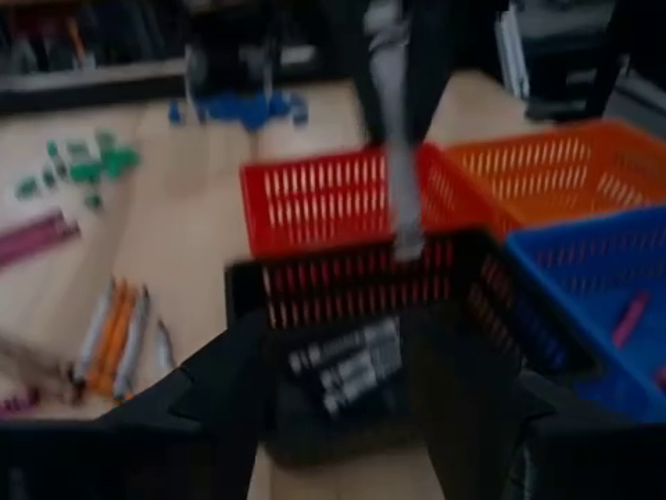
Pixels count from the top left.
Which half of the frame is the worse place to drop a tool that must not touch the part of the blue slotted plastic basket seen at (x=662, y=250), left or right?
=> Right
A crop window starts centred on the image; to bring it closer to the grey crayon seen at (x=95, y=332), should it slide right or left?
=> Left
